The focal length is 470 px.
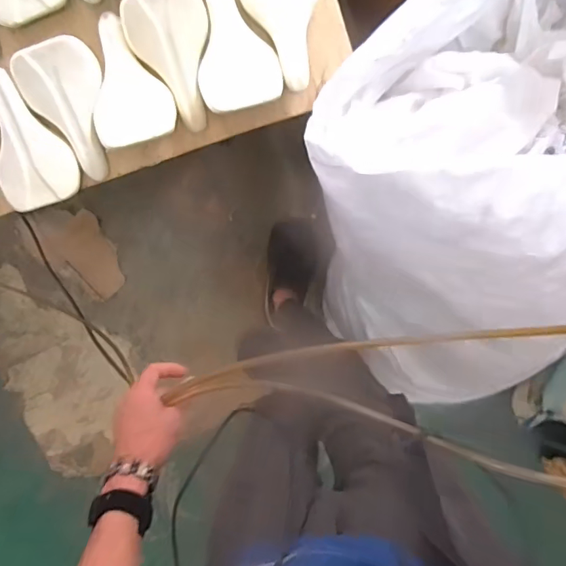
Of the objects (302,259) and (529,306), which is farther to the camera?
(302,259)

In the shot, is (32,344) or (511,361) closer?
(511,361)

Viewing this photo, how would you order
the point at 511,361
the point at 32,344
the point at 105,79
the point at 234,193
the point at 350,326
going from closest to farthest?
the point at 105,79 < the point at 511,361 < the point at 350,326 < the point at 234,193 < the point at 32,344

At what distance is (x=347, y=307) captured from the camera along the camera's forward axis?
1053 mm

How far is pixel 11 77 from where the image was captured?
26.50 inches

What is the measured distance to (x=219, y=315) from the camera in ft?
4.327

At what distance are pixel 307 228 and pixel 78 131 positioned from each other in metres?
0.698

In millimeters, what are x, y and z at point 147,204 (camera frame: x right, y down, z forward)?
(-358, -214, 1204)

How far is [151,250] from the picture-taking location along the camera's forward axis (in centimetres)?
126.1

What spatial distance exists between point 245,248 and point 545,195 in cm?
81.9

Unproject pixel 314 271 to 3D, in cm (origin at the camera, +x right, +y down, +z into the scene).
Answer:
(8.2, -4.3, 129.8)

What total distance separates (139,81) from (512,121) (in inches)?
23.51

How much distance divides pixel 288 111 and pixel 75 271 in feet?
2.722

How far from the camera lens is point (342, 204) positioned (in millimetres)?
692

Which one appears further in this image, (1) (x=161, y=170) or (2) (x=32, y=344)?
(2) (x=32, y=344)

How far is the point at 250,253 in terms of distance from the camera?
50.04 inches

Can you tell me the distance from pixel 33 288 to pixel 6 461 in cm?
104.6

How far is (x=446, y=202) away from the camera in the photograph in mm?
579

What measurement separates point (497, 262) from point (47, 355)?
119.5 centimetres

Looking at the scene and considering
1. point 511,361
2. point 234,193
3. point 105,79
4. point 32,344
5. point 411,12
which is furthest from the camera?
point 32,344

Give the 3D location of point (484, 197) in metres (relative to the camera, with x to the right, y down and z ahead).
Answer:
(0.237, -0.106, 0.568)

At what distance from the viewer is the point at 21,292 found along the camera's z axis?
1289 millimetres

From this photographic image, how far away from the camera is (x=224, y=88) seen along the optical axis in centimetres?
70.3
